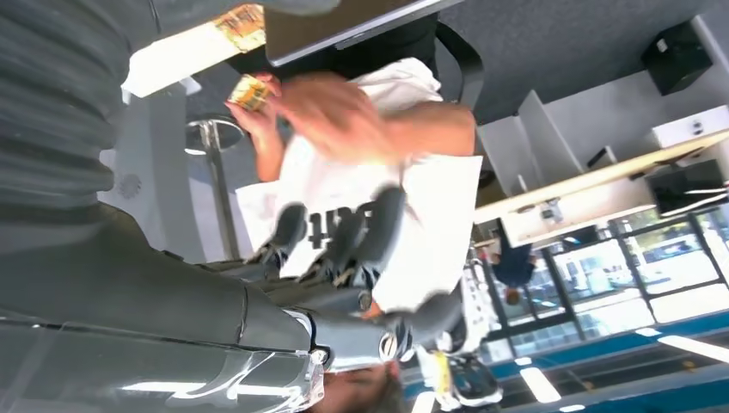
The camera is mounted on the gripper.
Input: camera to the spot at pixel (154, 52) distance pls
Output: Roughly 483 mm.
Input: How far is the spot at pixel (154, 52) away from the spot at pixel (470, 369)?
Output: Roughly 1834 mm.
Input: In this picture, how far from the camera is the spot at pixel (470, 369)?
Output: Roughly 1807 mm.
